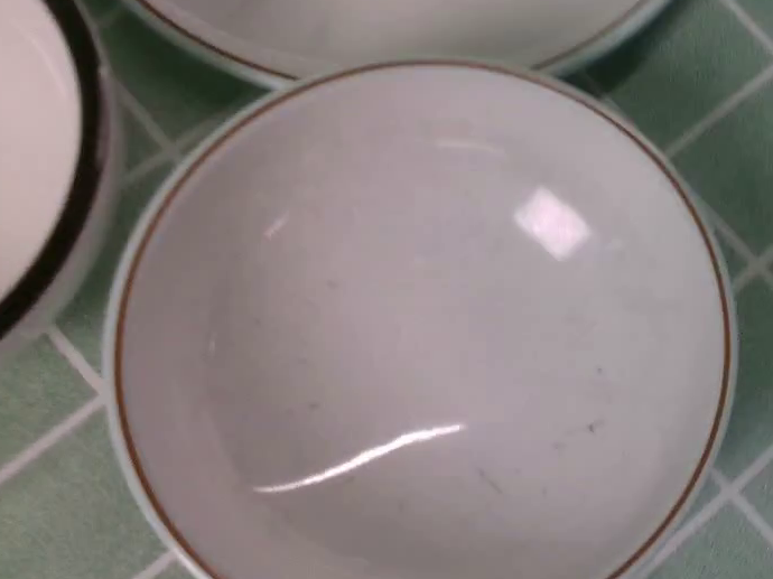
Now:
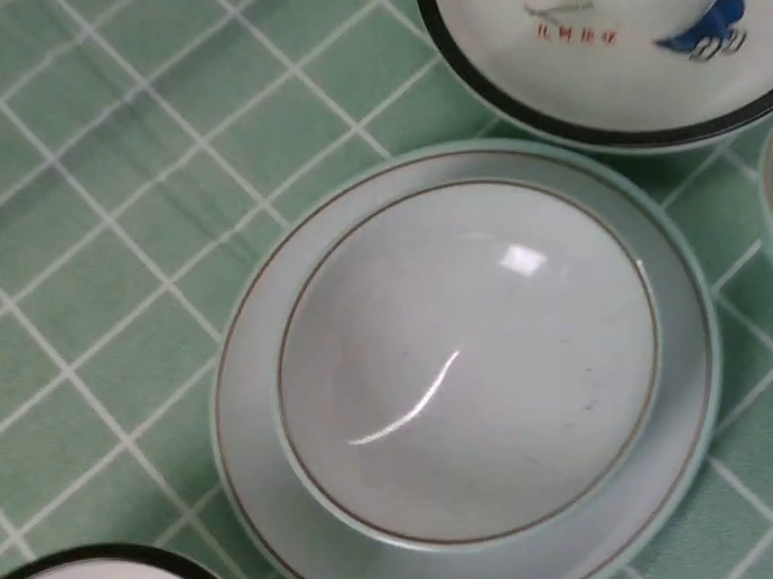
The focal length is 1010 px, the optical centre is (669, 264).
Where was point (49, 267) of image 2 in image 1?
out of view
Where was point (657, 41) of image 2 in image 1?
out of view
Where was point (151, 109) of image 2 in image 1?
out of view
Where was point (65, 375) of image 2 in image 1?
out of view
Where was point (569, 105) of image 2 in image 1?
out of view
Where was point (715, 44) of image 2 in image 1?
out of view
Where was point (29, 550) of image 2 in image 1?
out of view
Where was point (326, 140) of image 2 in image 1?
out of view
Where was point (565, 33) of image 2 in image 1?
out of view
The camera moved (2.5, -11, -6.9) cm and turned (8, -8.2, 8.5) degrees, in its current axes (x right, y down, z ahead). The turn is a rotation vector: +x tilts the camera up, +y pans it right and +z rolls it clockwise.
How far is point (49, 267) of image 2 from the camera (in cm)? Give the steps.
Match in image 1: out of view, so can't triangulate
Depth ≈ 40.2 cm
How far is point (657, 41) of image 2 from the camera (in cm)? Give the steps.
Match in image 1: out of view, so can't triangulate
Depth ≈ 42.5 cm
